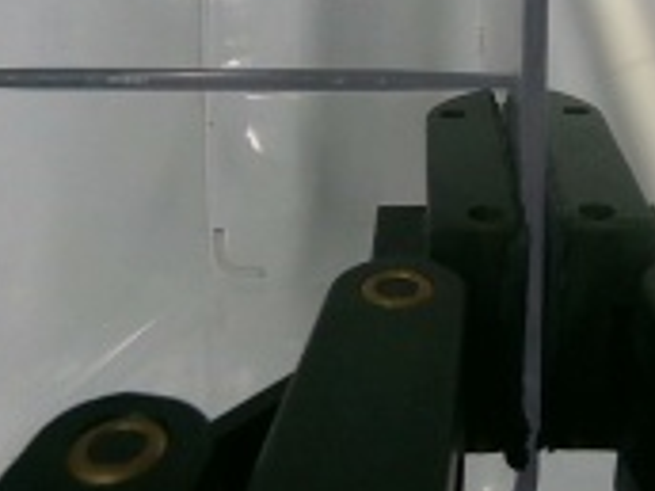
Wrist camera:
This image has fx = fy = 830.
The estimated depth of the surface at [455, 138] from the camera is 10.1 centimeters.
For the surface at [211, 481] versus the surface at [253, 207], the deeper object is the surface at [253, 207].
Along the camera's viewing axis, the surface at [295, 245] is 21.8 centimeters out.
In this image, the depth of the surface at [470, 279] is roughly 8.2 centimeters.
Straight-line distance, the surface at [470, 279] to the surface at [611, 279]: 1.4 centimeters.
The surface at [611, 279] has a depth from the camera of 7.9 centimeters.
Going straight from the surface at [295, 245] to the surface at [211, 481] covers 15.5 centimeters.
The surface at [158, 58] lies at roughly 19.2 centimeters from the camera.
